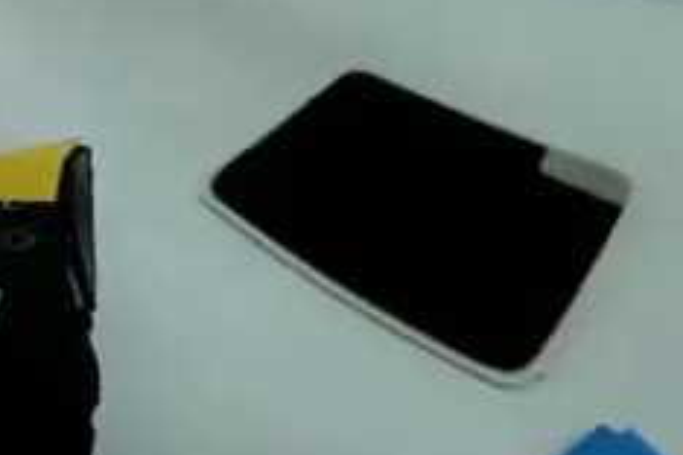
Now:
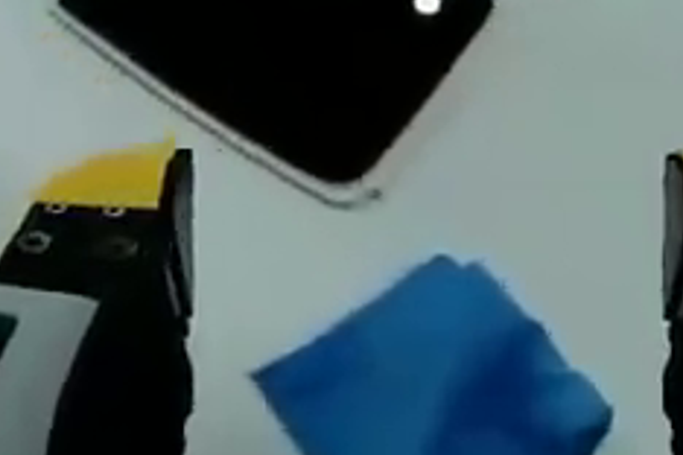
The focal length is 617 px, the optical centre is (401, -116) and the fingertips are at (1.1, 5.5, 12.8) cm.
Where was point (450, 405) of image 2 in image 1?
out of view
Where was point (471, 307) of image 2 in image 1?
out of view
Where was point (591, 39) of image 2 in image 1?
out of view
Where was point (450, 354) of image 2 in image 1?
out of view
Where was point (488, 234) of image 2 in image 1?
[636, 403]
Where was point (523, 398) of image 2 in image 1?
out of view
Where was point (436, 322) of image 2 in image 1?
out of view
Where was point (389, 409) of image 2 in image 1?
out of view
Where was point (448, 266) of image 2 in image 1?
[607, 435]
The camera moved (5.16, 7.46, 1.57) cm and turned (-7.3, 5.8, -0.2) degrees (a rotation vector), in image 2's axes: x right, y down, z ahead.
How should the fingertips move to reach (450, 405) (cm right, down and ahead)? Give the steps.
Same point in image 1: out of view, so can't triangulate
Estimated depth ~ 14.4 cm
Right of the camera ~ 1.6 cm
Down from the camera ~ 16.7 cm
From the fingertips = (right, down, depth) - fingertips = (1.6, 16.7, 14.4) - (1.1, 5.5, 12.8) = (0.5, 11.2, 1.6) cm
Is that point where the fingertips would close? no
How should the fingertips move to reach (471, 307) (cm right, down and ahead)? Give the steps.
Same point in image 1: out of view, so can't triangulate
Estimated depth ~ 18.0 cm
Right of the camera ~ 2.5 cm
Down from the camera ~ 15.0 cm
From the fingertips = (right, down, depth) - fingertips = (2.5, 15.0, 18.0) - (1.1, 5.5, 12.8) = (1.4, 9.5, 5.2) cm
Is that point where the fingertips would close? no
